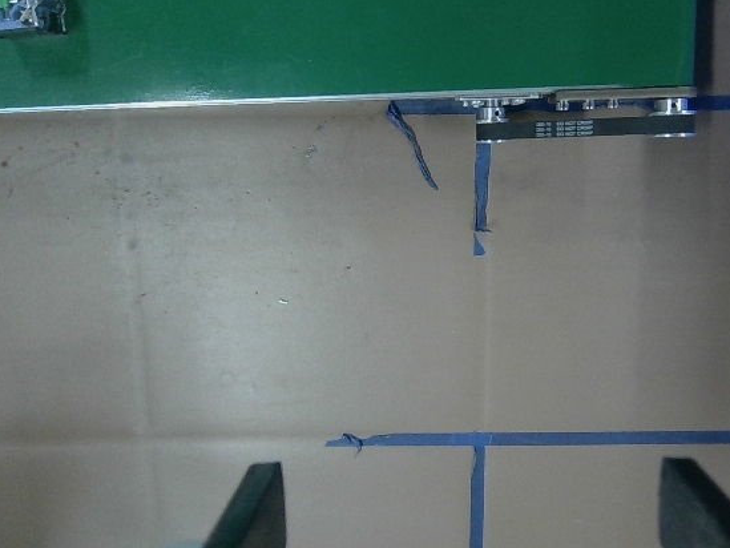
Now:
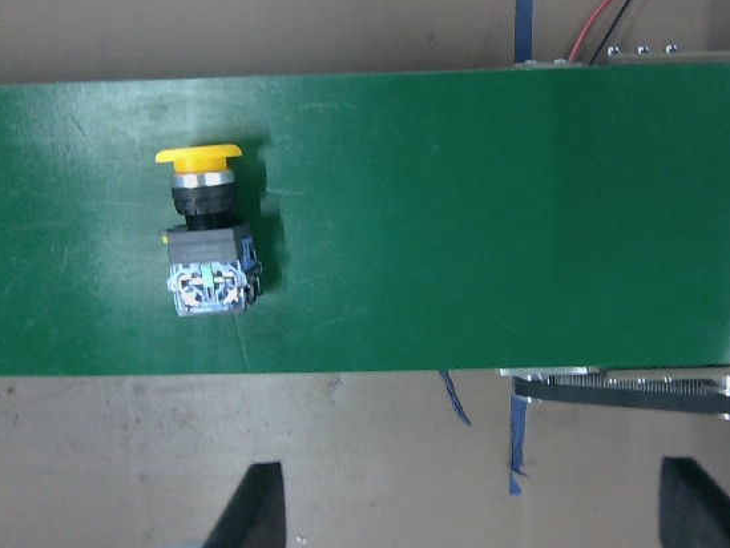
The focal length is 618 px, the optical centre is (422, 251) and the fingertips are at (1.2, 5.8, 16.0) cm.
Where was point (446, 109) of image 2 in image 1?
out of view
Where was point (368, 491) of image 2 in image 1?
[344, 255]
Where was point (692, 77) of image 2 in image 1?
out of view
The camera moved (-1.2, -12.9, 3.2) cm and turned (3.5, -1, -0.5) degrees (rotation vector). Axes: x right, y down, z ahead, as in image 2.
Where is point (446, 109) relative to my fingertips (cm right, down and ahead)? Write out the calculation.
In image 1: out of view, so can't triangulate
Estimated depth: about 30.7 cm
Right of the camera = (x - centre x) * depth / focal length = (446 - 422) * 30.7 / 618 = 1.2 cm
Down from the camera = (y - centre y) * depth / focal length = (109 - 251) * 30.7 / 618 = -7.1 cm
Offset = (right, down, depth) - fingertips = (1.2, -7.1, 30.7) - (1.2, 5.8, 16.0) = (0.0, -12.9, 14.7) cm
Would closing now pinch that exact spot? no
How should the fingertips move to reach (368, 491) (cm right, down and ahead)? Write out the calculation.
In image 1: (344, 255)
Lens distortion: small
Without the rotation = (344, 255) rotated by (-3.5, 1, 0.5) degrees = (355, 292)
Parallax in y = 292 - 491 = -199 px
Pixels from centre = 292 - 251 = 41 px
Depth = (focal length * move down - pixels from centre * move ahead) / parallax = (618 * (-12.9) - 41 * 3.2) / (-199) = (-7972.2 - 131.2) / (-199) = -8103.4 / (-199) = 40.7 cm
Right of the camera = (x - centre x) * depth / focal length = (368 - 422) * 40.7 / 618 = -3.6 cm
Down from the camera = (y - centre y) * depth / focal length = (491 - 251) * 40.7 / 618 = 15.8 cm
Offset = (right, down, depth) - fingertips = (-3.6, 15.8, 40.7) - (1.2, 5.8, 16.0) = (-4.8, 10.0, 24.7) cm
Would closing now pinch that exact spot? no
